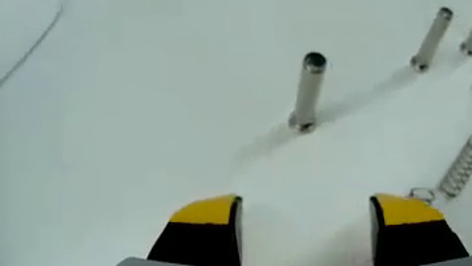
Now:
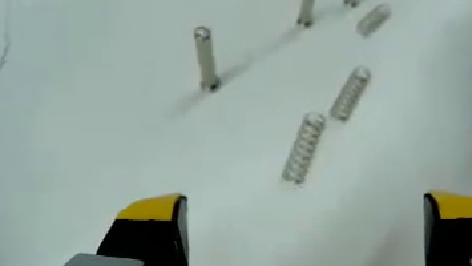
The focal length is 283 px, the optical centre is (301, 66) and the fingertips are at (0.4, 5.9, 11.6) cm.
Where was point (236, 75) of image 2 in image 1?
[335, 116]
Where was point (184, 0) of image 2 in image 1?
[279, 8]
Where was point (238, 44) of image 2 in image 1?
[343, 78]
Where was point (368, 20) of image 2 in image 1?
out of view
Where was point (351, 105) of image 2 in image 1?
[464, 180]
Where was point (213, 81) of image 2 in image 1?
[308, 119]
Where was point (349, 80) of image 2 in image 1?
[463, 148]
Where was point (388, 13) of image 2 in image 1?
out of view
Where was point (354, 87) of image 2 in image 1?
[468, 158]
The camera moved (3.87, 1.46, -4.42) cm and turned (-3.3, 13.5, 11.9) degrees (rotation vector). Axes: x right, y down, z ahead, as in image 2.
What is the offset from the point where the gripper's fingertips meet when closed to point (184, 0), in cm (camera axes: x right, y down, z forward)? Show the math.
In image 1: (279, 8)
Lens distortion: too large to triangulate
Estimated depth ~ 29.1 cm
Right of the camera ~ -13.1 cm
Down from the camera ~ -7.3 cm
From the fingertips = (right, down, depth) - fingertips = (-13.1, -7.3, 29.1) - (0.4, 5.9, 11.6) = (-13.5, -13.2, 17.5) cm
If I closed now, would that point be between the fingertips? no
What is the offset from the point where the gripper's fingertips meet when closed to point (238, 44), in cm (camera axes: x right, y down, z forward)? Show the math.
In image 1: (343, 78)
Lens distortion: small
Without the rotation = (343, 78) rotated by (3.3, -13.5, -11.9) degrees = (276, 60)
Parallax in x = 276 - 238 = 38 px
Pixels from centre = 276 - 301 = -25 px
Depth = (focal length * move right - pixels from centre * move ahead) / parallax = (283 * 3.87 - (-25) * (-4.42)) / 38 = (1095.21 - 110.5) / 38 = 984.71 / 38 = 25.9 cm
Right of the camera = (x - centre x) * depth / focal length = (238 - 301) * 25.9 / 283 = -5.8 cm
Down from the camera = (y - centre y) * depth / focal length = (44 - 66) * 25.9 / 283 = -2.0 cm
From the fingertips = (right, down, depth) - fingertips = (-5.8, -2.0, 25.9) - (0.4, 5.9, 11.6) = (-6.2, -7.9, 14.3) cm
If I closed now, would that point be between the fingertips? no
